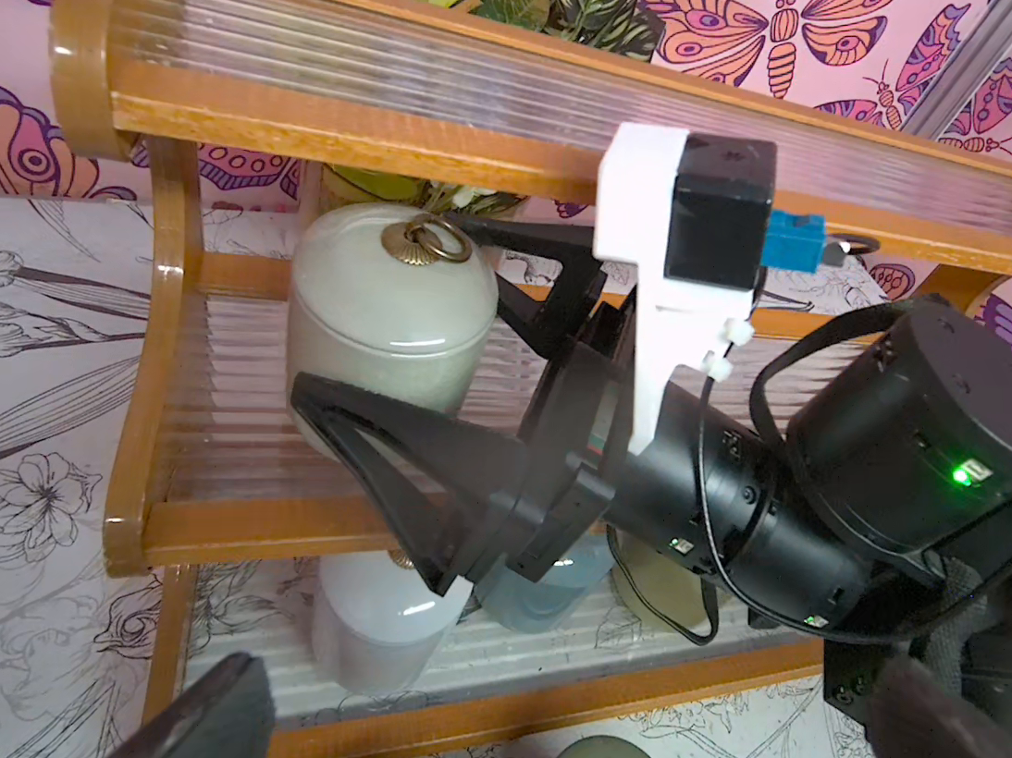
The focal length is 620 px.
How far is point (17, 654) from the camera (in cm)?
30.4
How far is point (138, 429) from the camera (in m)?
0.219
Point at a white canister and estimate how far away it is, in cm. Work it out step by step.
Pixel: (378, 624)
Opposite edges: (313, 601), (437, 648)
Size in pixels = sqrt((437 - 313)^2 + (648 - 601)^2) = 133 px
Physical size: about 6.0 cm
Distance from the camera = focal length * physical size / size in pixels = 620 * 6.0 / 133 = 28.0 cm
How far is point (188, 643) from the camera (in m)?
0.329
